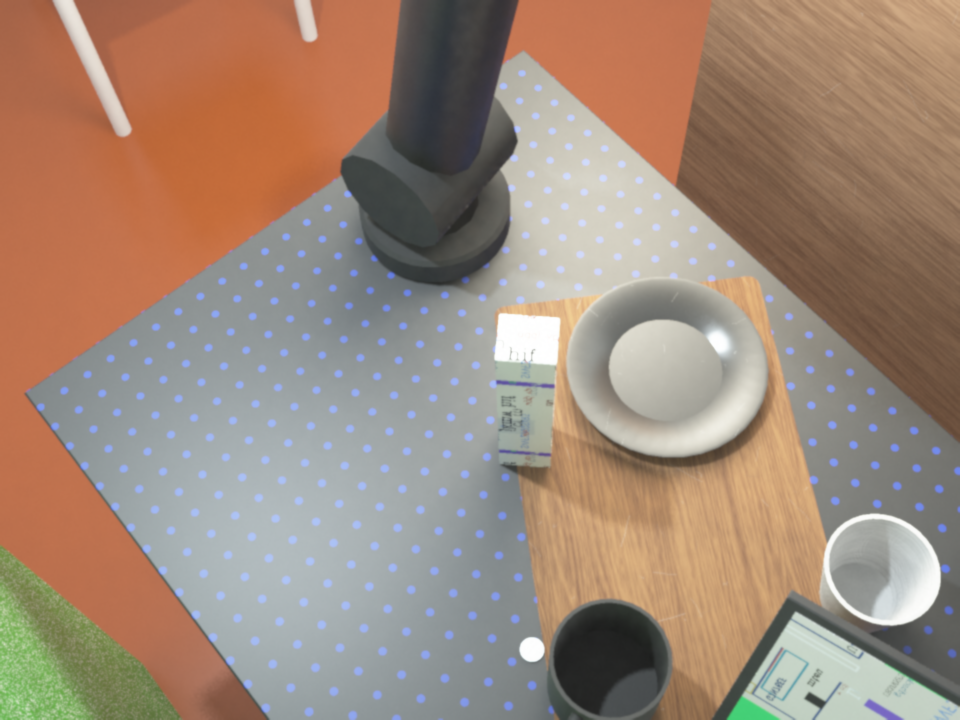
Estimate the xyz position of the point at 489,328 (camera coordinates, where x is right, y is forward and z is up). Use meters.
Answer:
(0.009, 1.139, 0.029)

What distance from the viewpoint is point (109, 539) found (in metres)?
1.880

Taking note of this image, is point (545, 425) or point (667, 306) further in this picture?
point (667, 306)

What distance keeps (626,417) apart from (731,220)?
790 millimetres

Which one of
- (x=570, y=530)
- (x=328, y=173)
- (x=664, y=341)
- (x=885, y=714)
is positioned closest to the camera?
(x=885, y=714)

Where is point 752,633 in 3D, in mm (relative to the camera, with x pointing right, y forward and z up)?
(219, 1008, -220)

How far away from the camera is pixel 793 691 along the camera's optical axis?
33.49 inches

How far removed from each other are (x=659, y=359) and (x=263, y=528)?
0.376 m

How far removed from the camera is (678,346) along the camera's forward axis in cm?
112.0

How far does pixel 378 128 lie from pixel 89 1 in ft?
4.990

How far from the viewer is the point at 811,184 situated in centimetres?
158.2

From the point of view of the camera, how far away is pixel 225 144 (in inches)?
86.51

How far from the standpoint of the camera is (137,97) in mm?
2249

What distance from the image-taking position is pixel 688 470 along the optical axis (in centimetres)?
107.1

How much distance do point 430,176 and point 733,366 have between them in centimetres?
31.5

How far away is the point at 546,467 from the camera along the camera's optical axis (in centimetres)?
107.5

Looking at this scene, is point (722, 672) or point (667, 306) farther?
point (667, 306)
